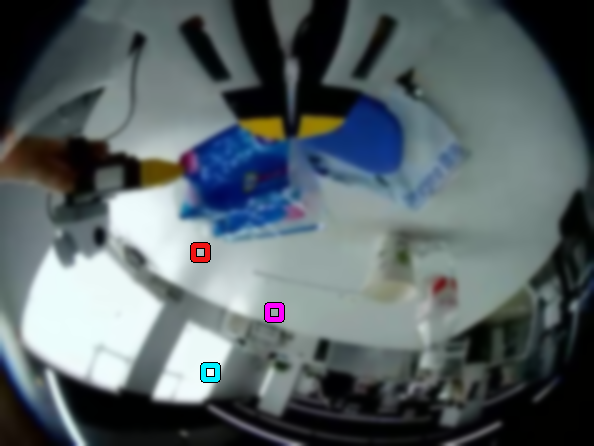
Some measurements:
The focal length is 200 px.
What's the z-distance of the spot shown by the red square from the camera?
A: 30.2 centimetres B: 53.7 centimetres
B: 53.7 centimetres

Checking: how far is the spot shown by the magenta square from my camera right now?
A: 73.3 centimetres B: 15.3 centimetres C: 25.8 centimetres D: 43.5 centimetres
A: 73.3 centimetres

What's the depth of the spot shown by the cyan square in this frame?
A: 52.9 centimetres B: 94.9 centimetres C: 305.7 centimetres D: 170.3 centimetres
C: 305.7 centimetres

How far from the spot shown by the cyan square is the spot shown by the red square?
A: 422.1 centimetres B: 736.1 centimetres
A: 422.1 centimetres

